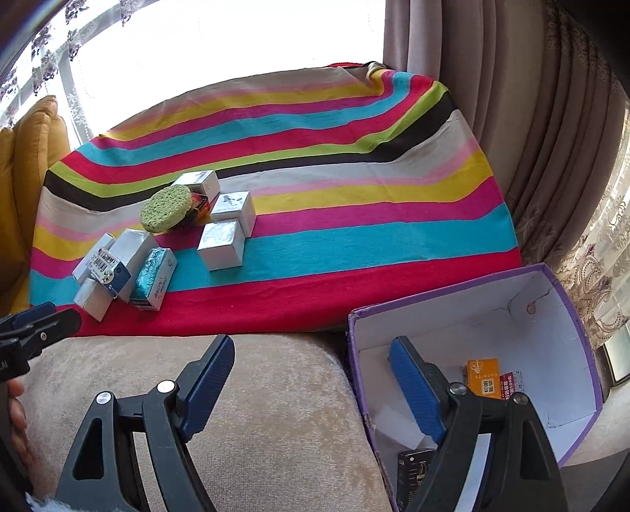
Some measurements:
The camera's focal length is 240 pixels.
Query: what is distance of the orange packet @ (482, 376) to the camera
(A) 22.2 cm
(B) 8.1 cm
(C) 4.9 cm
(D) 13.4 cm
Result: (A) 22.2 cm
Query: Depth estimate for the surface at (249, 423), please.
(A) 23.4 cm
(B) 16.0 cm
(C) 11.0 cm
Result: (C) 11.0 cm
Query: Is the surface at (243, 189) more distant from the camera than 50 cm?
(A) No
(B) Yes
Result: (A) No
Query: How far into the scene is the surface at (399, 91), counting from the camera?
(A) 40.1 cm
(B) 85.8 cm
(C) 8.7 cm
(D) 18.7 cm
Result: (A) 40.1 cm
